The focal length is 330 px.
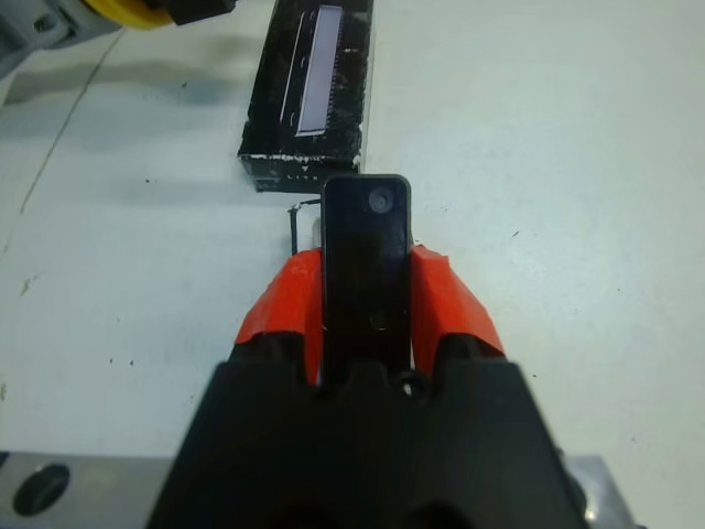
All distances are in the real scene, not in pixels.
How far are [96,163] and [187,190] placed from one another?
5.9 centimetres

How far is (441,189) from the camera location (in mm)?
159

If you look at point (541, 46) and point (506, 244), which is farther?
point (541, 46)

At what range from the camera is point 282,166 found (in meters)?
0.15

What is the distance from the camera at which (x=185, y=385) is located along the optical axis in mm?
137

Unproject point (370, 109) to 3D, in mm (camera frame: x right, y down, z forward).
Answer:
(4, -95, 178)

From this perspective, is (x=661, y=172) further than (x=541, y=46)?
No

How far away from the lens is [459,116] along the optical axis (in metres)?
0.17

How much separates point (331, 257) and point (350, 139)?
0.212 ft

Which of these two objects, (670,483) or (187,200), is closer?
(670,483)

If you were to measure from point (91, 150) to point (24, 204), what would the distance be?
45 mm

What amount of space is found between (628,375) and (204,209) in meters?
0.20

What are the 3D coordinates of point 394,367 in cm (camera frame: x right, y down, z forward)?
(1.1, 2.8, 11.2)

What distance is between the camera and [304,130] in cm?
14.6

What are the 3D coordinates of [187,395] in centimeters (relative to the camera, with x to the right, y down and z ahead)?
(-7.2, 4.5, 13.6)

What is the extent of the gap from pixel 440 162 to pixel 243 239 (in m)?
0.10

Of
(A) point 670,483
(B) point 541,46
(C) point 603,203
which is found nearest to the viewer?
(A) point 670,483

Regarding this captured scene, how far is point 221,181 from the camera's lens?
0.556 feet

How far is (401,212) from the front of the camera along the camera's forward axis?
0.11 m

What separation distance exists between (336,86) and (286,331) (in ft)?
0.43

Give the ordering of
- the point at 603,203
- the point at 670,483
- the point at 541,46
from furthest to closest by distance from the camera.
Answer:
the point at 541,46, the point at 603,203, the point at 670,483

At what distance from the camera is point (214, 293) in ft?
0.49

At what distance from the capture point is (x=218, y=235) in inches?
6.26
